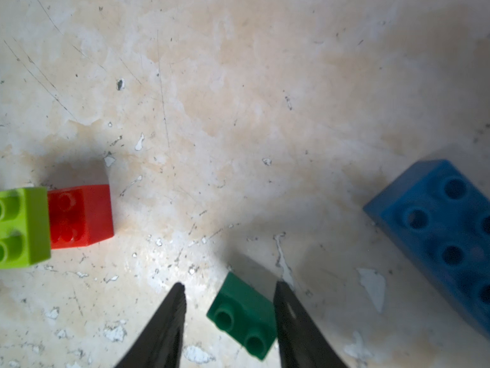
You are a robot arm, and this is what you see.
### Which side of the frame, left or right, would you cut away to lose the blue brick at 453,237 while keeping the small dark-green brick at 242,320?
Right.

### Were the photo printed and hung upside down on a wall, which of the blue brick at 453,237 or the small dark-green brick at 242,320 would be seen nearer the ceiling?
The small dark-green brick.

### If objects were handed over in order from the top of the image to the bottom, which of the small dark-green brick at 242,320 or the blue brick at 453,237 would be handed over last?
The small dark-green brick.

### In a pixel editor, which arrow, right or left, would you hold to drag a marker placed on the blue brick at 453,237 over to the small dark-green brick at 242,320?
Left.

